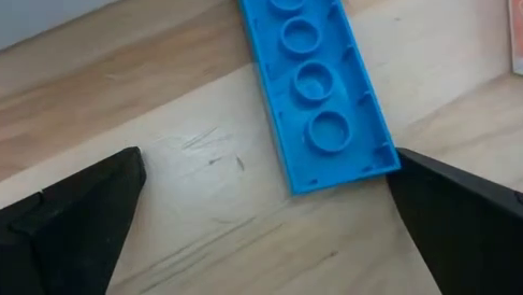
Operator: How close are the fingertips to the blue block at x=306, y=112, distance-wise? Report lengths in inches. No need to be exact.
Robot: 1
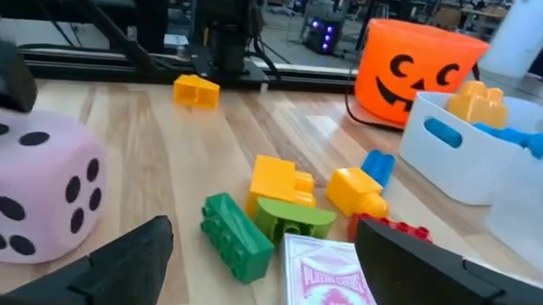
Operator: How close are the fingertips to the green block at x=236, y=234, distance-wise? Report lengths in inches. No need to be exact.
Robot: 4
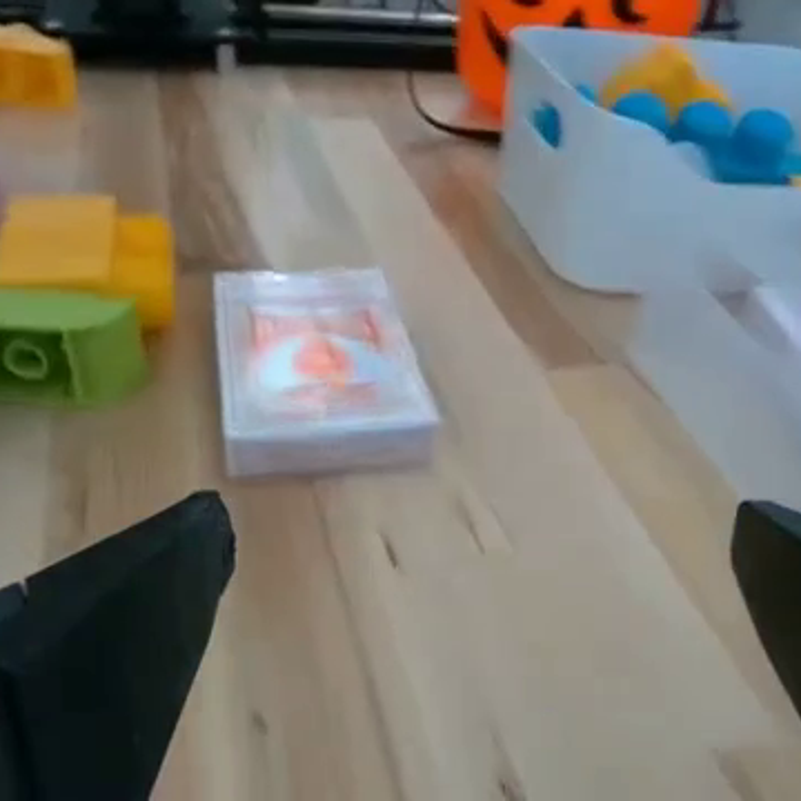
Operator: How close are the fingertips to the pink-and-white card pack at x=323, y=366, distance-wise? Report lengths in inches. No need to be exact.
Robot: 6
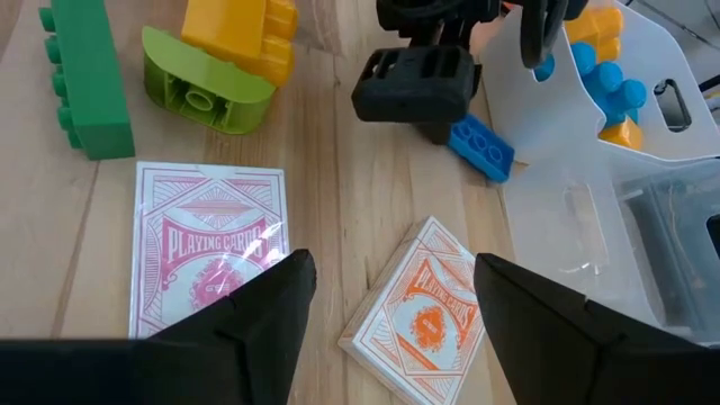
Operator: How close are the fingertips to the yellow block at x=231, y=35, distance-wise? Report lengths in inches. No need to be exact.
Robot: 6
